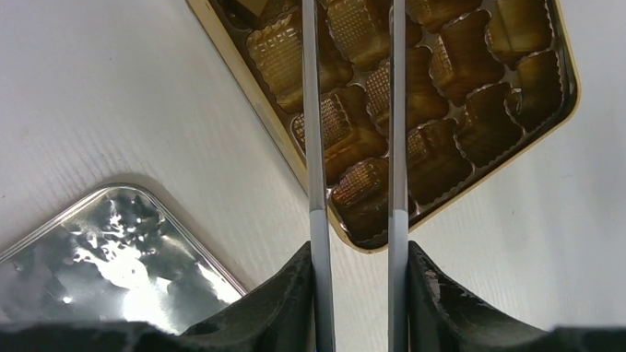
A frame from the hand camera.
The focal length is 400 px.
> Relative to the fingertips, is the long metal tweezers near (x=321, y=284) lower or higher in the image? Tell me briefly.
In the image, the long metal tweezers near (x=321, y=284) appears lower than the fingertips.
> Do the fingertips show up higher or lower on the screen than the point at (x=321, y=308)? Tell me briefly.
In the picture, the fingertips appear higher than the point at (x=321, y=308).
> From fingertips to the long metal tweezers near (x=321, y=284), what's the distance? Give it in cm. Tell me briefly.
3 cm from the fingertips.
